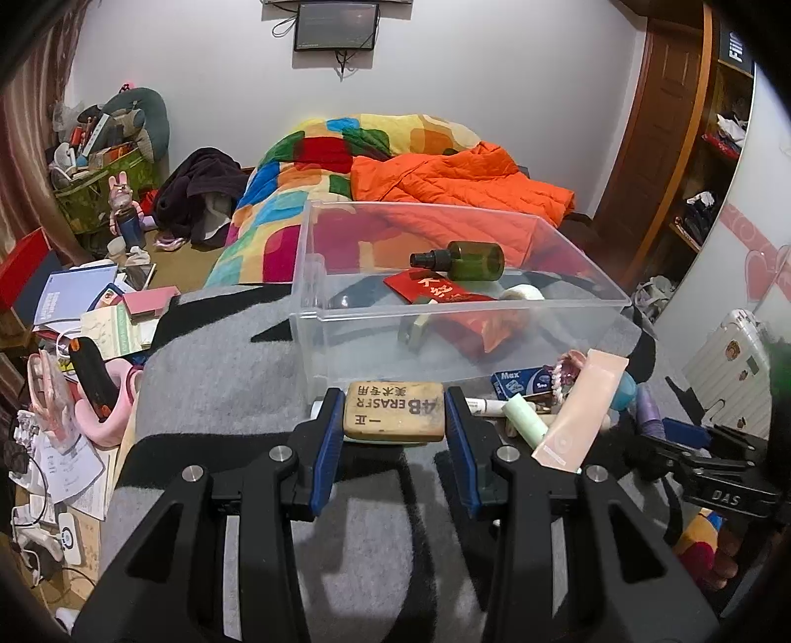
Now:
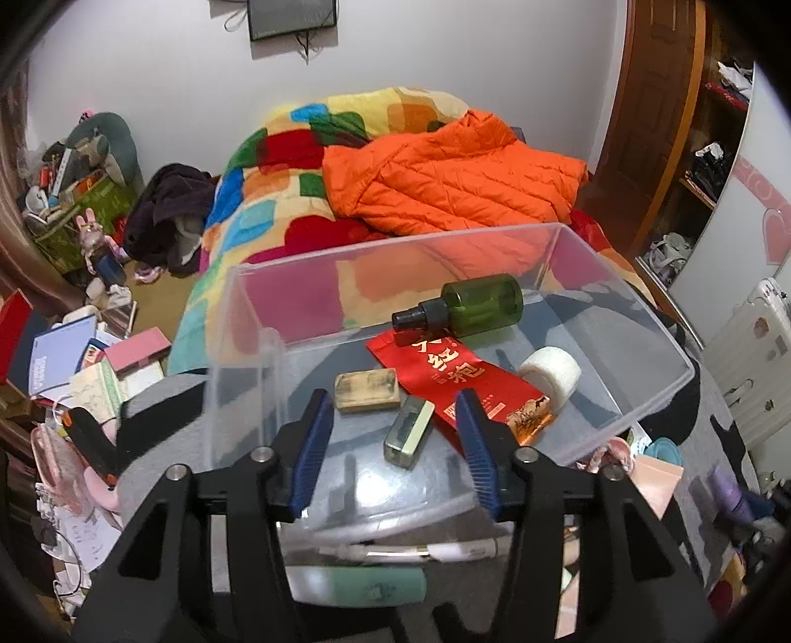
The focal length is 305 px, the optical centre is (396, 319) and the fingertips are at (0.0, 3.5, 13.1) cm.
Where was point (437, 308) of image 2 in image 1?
[443, 256]
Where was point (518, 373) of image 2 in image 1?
[498, 299]
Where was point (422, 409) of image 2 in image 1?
[426, 312]
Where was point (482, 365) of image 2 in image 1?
[470, 295]
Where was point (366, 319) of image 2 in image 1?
[384, 269]
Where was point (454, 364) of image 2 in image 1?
[450, 294]
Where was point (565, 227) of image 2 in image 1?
[541, 219]
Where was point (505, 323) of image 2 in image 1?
[490, 278]
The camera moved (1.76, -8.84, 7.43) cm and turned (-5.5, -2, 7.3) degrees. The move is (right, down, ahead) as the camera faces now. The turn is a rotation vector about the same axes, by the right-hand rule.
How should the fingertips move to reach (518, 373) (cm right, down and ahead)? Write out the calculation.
Same point in image 1: (498, 299)
Lens distortion: small
With the camera's turn undone = (498, 299) rotated by (5.5, 2, -7.3) degrees = (506, 255)
Disparity in y = 255 - 373 = -118 px
Pixels from centre = 255 - 319 = -64 px
Depth = (focal length * move down - pixels from centre * move ahead) / disparity = (305 * (-8.84) - (-64) * 7.43) / (-118) = (-2696.2 - (-475.52)) / (-118) = -2220.68 / (-118) = 18.8 cm
Right of the camera ≈ 8.1 cm
Down from the camera ≈ 3.6 cm
From the fingertips = (right, down, depth) - fingertips = (8.1, 3.6, 18.8) - (0.0, 3.5, 13.1) = (8.1, 0.1, 5.7) cm
Between the fingers? no
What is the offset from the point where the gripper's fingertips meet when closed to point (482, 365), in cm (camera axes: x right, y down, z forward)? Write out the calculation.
Same point in image 1: (470, 295)
Lens distortion: small
With the camera's turn undone = (470, 295) rotated by (5.5, 2, -7.3) degrees = (477, 255)
Disparity in y = 255 - 365 = -110 px
Pixels from centre = 255 - 319 = -64 px
Depth = (focal length * move down - pixels from centre * move ahead) / disparity = (305 * (-8.84) - (-64) * 7.43) / (-110) = (-2696.2 - (-475.52)) / (-110) = -2220.68 / (-110) = 20.2 cm
Right of the camera ≈ 5.9 cm
Down from the camera ≈ 3.2 cm
From the fingertips = (right, down, depth) - fingertips = (5.9, 3.2, 20.2) - (0.0, 3.5, 13.1) = (5.9, -0.3, 7.1) cm
Between the fingers? no
